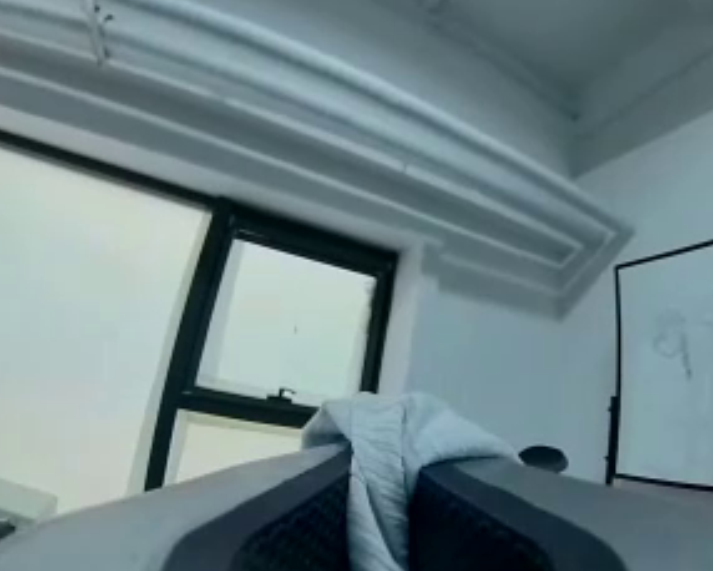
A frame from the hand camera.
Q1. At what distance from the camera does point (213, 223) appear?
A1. 1649 mm

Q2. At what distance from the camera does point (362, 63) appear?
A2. 1692 mm

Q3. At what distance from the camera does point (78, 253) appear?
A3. 1453 mm

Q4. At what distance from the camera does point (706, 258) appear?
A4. 1105 mm

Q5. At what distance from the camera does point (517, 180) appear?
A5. 1629 mm

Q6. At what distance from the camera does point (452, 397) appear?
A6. 1729 mm

